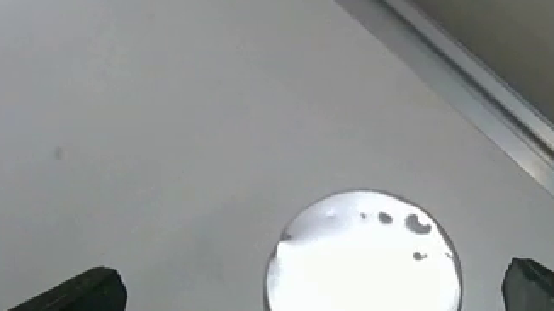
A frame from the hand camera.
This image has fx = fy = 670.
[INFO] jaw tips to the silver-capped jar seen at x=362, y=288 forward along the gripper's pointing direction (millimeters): 21
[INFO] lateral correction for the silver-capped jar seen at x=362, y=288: right
